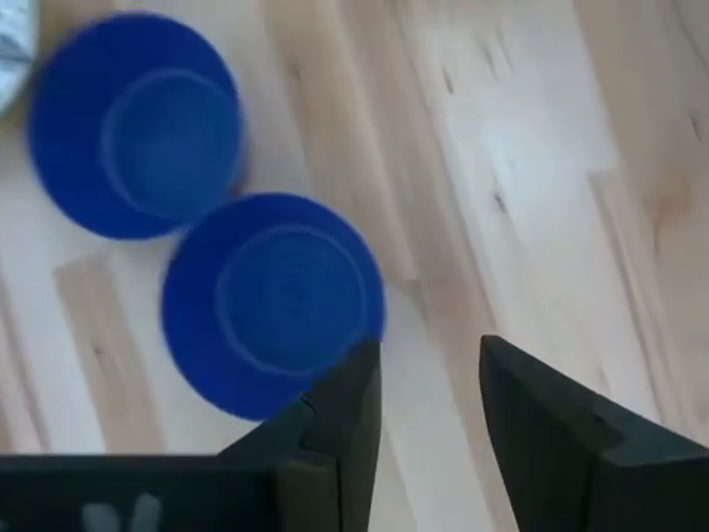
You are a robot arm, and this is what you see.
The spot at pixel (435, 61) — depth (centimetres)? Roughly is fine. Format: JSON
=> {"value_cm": 28}
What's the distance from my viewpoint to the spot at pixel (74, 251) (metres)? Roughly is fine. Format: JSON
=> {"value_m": 0.31}
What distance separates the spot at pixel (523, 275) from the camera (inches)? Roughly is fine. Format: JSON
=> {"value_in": 11}
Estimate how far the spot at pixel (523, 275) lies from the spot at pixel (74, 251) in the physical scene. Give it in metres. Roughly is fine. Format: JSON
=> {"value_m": 0.28}
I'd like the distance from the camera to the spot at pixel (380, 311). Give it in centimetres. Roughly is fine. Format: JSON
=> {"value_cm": 27}
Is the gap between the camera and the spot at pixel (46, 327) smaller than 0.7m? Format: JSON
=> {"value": true}
